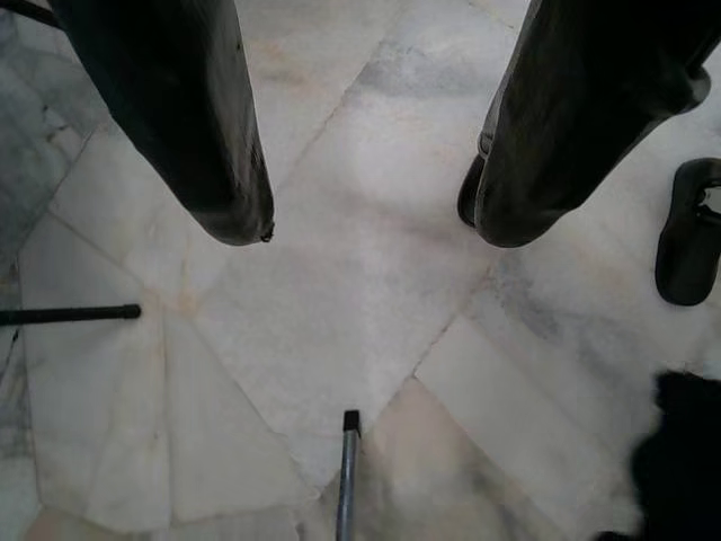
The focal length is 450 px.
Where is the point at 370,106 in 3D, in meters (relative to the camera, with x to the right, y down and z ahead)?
(0.015, -0.241, 0.626)

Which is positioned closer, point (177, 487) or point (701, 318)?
point (701, 318)

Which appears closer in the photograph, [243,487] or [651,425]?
[651,425]

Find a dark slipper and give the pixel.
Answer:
[688, 231]

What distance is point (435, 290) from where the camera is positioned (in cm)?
61.1

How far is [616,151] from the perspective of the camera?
7.5 centimetres

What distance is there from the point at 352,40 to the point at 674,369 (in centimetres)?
61.7

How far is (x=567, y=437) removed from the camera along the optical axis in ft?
1.872

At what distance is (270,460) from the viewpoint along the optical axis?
2.102 feet

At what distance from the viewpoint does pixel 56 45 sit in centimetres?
82.7

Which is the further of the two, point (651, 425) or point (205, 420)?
point (205, 420)

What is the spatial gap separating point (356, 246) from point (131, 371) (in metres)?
0.409

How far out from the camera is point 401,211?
2.033 ft

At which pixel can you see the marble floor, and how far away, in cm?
(338, 338), 63.2 cm

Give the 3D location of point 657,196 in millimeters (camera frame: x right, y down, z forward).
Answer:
(383, -104, 566)

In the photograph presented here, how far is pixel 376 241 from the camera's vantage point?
0.625 metres

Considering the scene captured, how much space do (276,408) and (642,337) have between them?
1.646 feet

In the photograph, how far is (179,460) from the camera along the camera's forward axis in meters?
0.670

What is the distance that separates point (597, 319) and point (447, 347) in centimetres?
19.7
